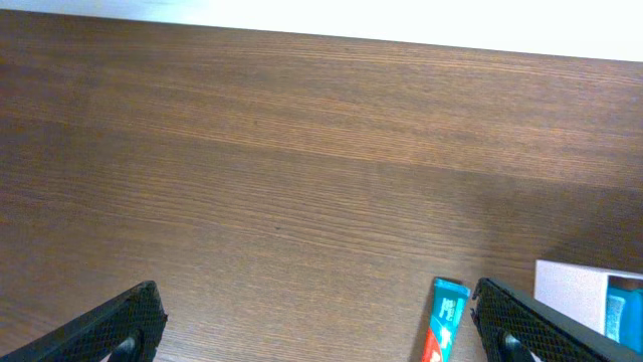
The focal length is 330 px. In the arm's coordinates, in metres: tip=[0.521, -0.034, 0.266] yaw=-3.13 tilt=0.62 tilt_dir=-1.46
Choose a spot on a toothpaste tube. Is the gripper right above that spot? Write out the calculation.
Toothpaste tube: at (452, 293)
Going straight down, the gripper lands at: (338, 251)
Error right in the image ≈ 0.120 m
Error up in the image ≈ -0.041 m
Image right, in the arm's axes = (cos(yaw), sin(yaw)) = (cos(-3.13), sin(-3.13)) = (-1.000, -0.012)
Image up, in the arm's axes = (-sin(yaw), cos(yaw)) = (0.012, -1.000)
Move = error right × image right + error up × image up = 0.120 × (-1.000, -0.012) + (-0.041) × (0.012, -1.000) = (-0.120, 0.040) m
Goal = tip + move = (0.521, -0.034) + (-0.120, 0.040) = (0.401, 0.006) m
Distance to move = √((-0.120)² + 0.040²) = 0.126 m
Lined up (within 0.02 m)? 0.126 ≥ 0.02, so no
